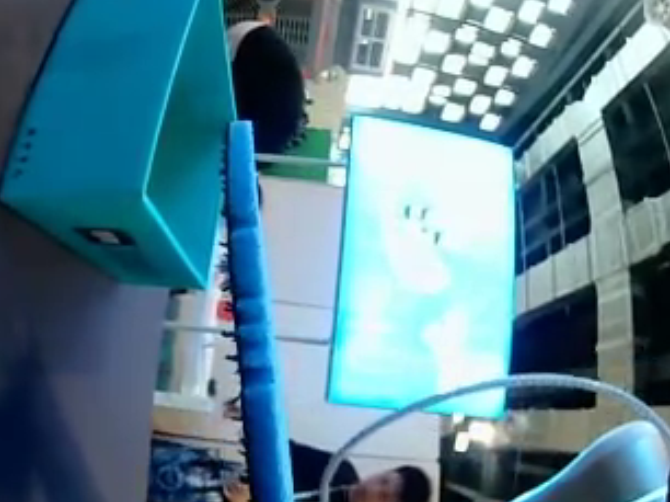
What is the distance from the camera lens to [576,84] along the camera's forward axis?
5992 millimetres

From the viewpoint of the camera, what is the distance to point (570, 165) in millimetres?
6144

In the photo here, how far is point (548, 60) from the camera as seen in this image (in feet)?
20.89

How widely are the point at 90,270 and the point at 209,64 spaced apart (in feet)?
1.07

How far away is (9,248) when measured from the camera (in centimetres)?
34.8

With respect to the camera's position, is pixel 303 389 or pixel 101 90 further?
pixel 303 389

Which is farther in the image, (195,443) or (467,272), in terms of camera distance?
(195,443)

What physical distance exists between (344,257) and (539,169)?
6083 mm

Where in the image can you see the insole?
(255, 367)

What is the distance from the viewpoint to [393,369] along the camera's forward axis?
1.50m

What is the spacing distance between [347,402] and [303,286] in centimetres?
114.3

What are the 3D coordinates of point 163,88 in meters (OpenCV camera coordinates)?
(-0.138, -0.143, 0.357)

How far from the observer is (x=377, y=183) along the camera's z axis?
1612 millimetres

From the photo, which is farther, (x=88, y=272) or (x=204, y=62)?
(x=204, y=62)

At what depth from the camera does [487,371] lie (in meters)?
1.53

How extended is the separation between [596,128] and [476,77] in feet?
7.15

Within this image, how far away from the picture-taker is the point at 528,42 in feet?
20.27

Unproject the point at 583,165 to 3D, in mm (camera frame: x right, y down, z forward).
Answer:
(3291, -1287, 5510)
